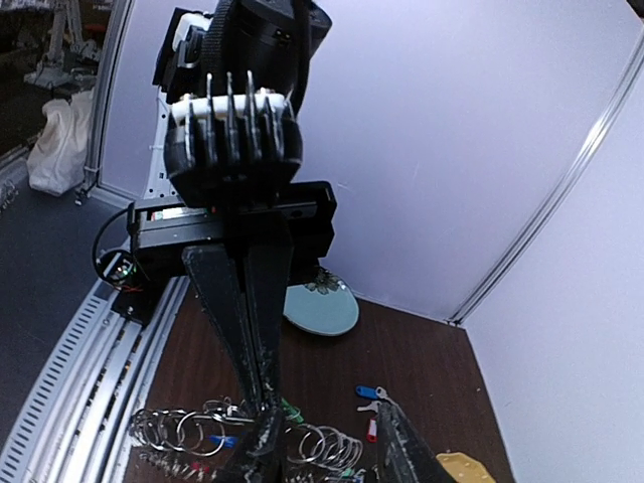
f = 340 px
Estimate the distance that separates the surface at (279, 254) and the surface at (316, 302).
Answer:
56.5 centimeters
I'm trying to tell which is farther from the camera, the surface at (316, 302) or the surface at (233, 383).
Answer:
the surface at (316, 302)
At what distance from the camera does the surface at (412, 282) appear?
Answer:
84.9 centimeters
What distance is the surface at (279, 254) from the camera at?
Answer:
14.7 centimeters
